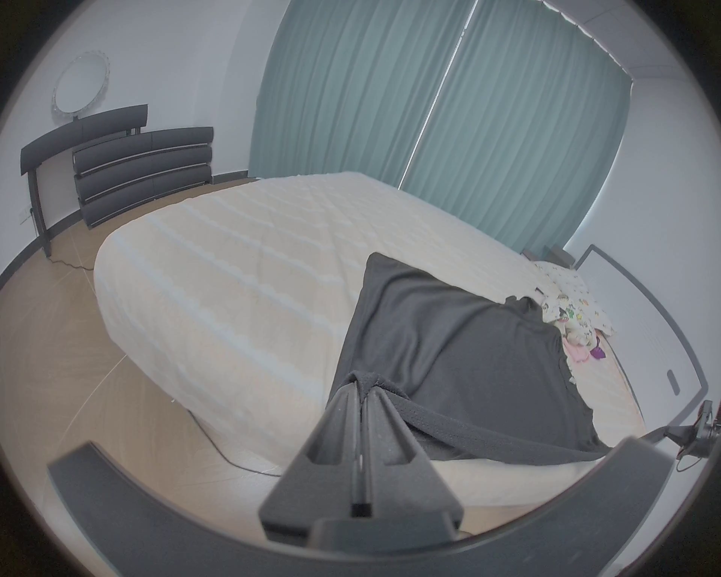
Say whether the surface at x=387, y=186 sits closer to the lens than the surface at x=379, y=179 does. yes
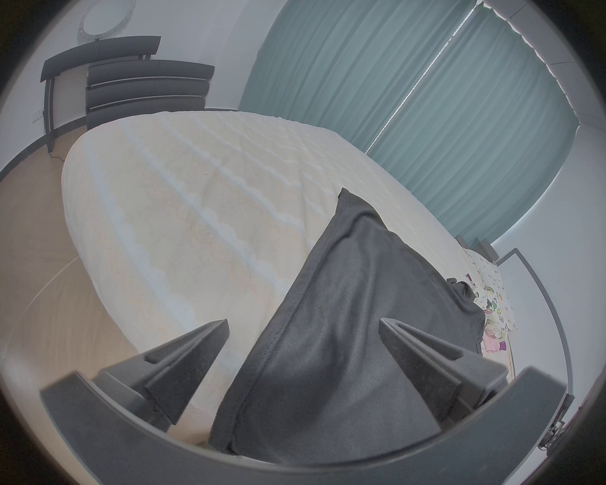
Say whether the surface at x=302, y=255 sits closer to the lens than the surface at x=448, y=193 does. yes
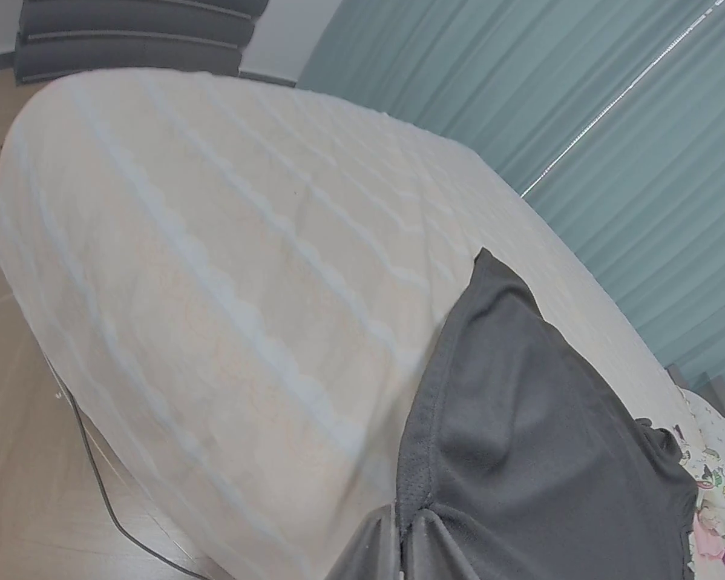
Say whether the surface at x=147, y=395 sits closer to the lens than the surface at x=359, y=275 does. yes
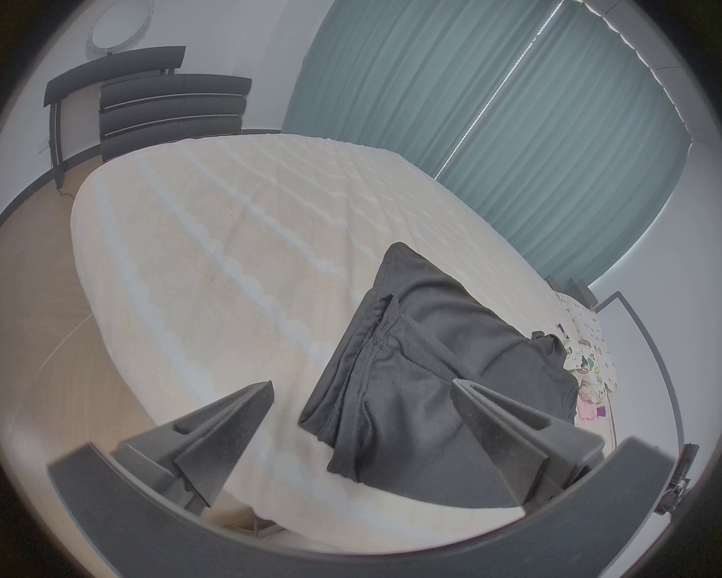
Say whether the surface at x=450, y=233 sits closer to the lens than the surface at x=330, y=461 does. no
